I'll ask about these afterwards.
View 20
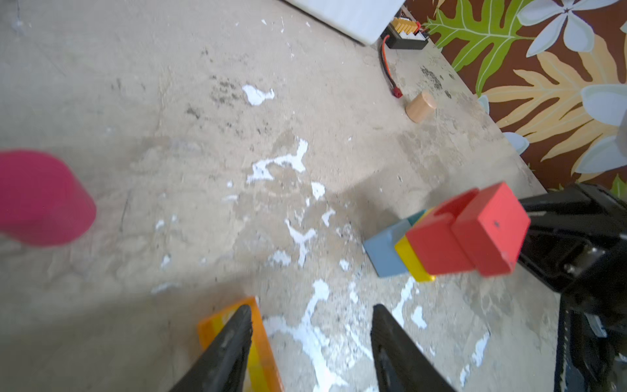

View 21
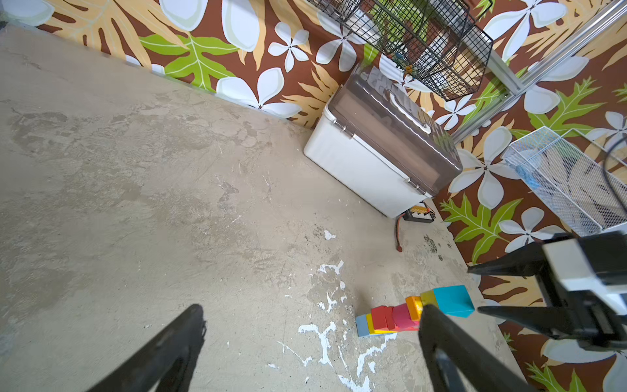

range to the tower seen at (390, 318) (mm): 339
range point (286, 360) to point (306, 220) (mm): 232
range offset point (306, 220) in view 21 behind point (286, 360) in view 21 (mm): 157
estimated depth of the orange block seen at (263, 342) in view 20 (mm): 112
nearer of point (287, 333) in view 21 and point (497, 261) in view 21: point (497, 261) in view 21
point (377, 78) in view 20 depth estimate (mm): 322
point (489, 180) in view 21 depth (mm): 764
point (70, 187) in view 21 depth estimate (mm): 288
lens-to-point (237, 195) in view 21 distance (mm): 412
